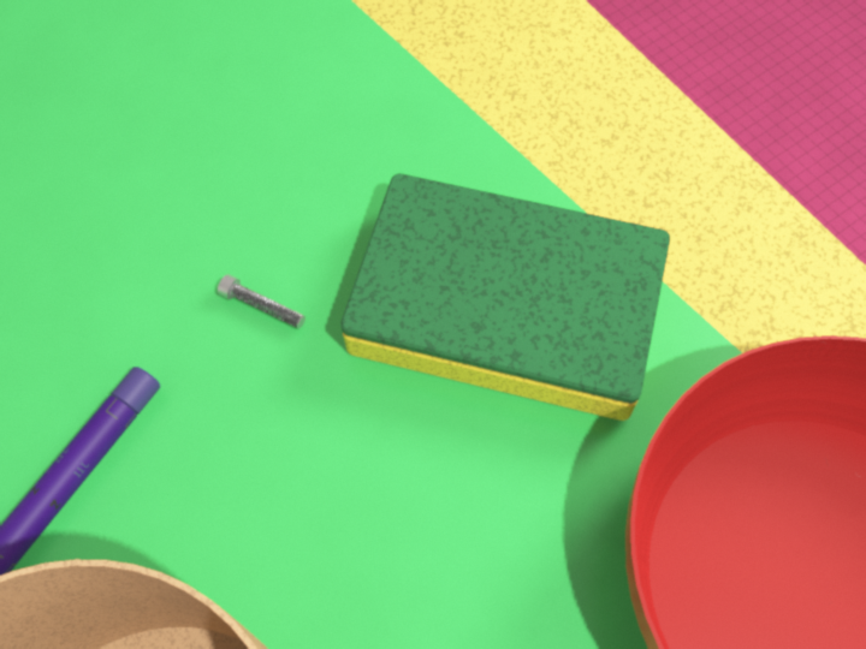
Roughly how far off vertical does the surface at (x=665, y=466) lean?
27 degrees
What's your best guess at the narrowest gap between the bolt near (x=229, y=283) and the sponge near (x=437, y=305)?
0.8 inches
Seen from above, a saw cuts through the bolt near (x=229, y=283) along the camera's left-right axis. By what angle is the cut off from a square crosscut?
59 degrees
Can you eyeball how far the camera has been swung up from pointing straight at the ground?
26 degrees
